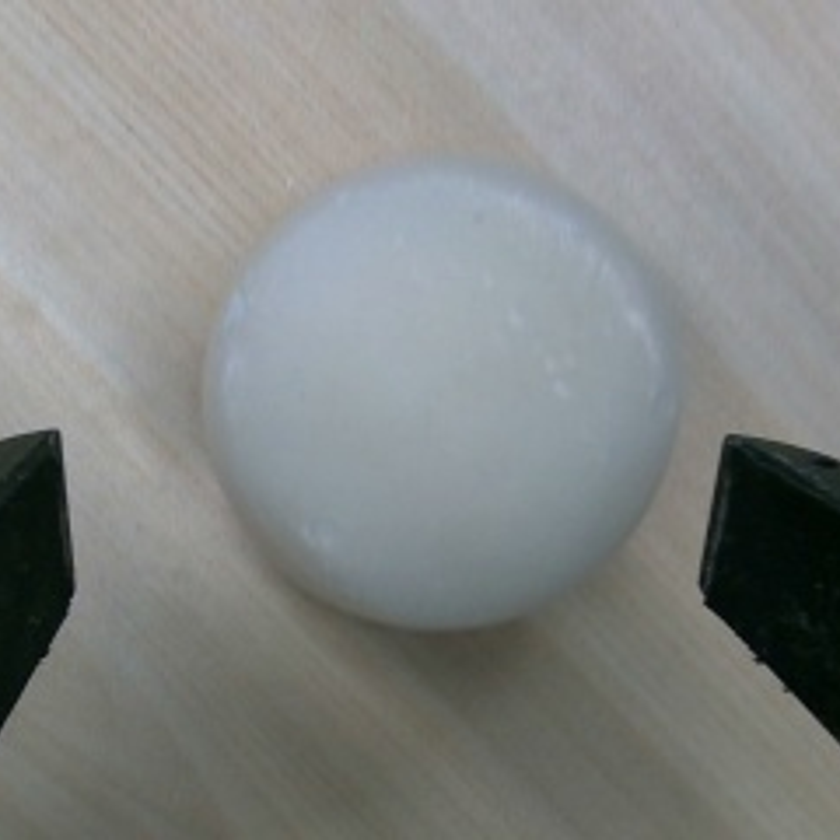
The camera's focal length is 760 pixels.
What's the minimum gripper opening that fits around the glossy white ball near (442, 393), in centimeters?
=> Roughly 6.2 cm
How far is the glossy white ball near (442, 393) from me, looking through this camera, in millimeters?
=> Roughly 100 mm
